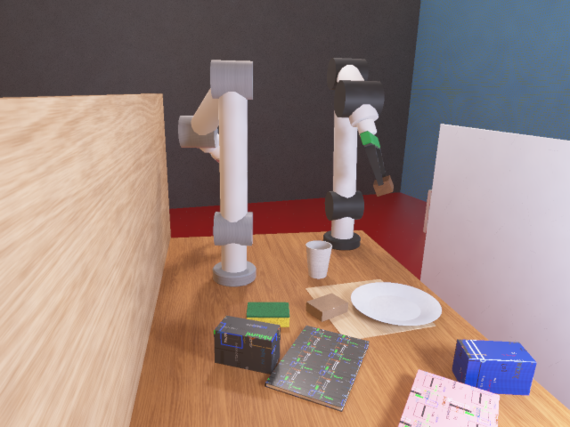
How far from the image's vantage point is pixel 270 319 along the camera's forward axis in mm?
988

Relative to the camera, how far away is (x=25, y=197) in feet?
1.051

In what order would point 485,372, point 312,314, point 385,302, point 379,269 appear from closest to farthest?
point 485,372 → point 312,314 → point 385,302 → point 379,269

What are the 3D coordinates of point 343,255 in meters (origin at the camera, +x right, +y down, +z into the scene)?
(0.209, 0.152, 1.453)

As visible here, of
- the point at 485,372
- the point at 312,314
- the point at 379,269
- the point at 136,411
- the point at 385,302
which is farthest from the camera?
the point at 379,269

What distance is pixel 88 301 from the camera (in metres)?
0.480

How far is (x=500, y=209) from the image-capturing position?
4.445ft

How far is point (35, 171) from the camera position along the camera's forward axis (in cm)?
34.0

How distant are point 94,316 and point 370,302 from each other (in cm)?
78.2

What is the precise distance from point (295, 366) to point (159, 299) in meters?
0.466

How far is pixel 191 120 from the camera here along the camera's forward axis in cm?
125.5

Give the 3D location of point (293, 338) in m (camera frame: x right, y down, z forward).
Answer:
(0.020, 0.294, 0.952)

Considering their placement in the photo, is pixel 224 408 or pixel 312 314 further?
pixel 312 314

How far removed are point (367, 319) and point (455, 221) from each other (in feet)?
2.518

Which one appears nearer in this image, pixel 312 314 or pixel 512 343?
pixel 512 343

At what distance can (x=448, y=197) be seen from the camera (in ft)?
5.384

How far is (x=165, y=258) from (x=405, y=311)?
78.4 cm

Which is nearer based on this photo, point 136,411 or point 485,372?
point 136,411

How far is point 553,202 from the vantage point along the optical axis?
1146mm

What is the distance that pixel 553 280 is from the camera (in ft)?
3.785

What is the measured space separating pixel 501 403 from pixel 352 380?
0.918ft

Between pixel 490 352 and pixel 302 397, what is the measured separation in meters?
0.375

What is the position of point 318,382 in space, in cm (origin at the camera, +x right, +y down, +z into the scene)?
(6.5, 33.1, 79.5)
